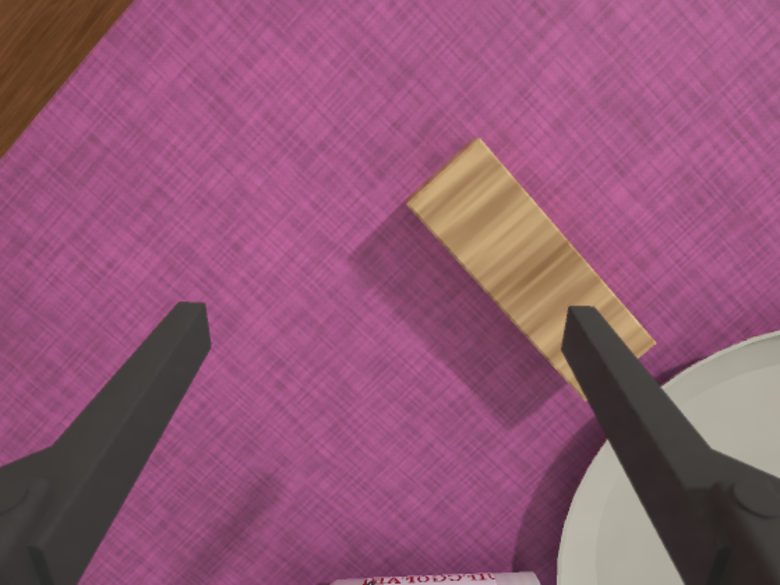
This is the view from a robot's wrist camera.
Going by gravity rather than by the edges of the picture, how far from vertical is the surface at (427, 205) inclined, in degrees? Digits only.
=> 90
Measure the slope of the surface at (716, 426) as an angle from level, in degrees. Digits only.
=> 0
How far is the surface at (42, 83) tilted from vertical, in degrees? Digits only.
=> 0
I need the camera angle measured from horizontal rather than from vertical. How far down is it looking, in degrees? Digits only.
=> 75
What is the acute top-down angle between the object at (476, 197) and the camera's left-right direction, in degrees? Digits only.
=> 47
